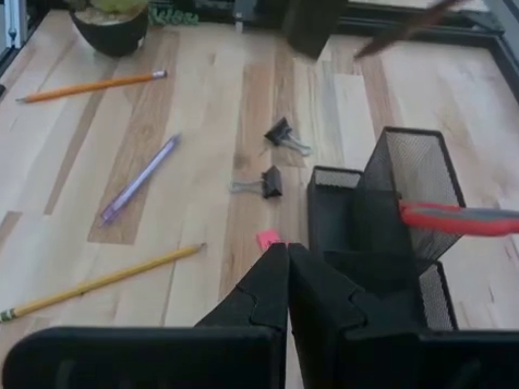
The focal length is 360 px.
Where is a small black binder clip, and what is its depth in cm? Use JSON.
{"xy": [267, 186], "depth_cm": 38.7}
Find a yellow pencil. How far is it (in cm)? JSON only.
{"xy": [5, 316], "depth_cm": 29.5}
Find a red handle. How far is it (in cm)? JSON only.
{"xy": [483, 221], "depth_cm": 22.1}
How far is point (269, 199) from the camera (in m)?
0.386
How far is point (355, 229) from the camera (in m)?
0.363
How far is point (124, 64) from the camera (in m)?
0.501
